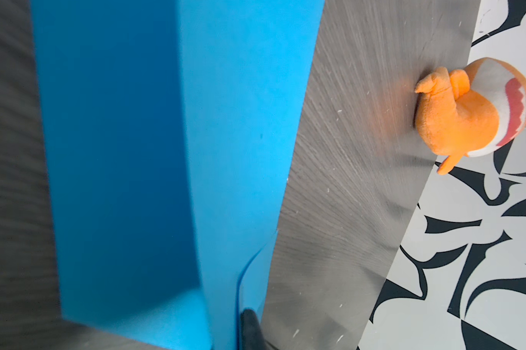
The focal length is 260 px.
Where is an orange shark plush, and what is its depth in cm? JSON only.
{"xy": [476, 102], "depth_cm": 31.1}
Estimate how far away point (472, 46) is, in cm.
52.9
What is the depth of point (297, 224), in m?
0.163
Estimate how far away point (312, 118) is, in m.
0.137
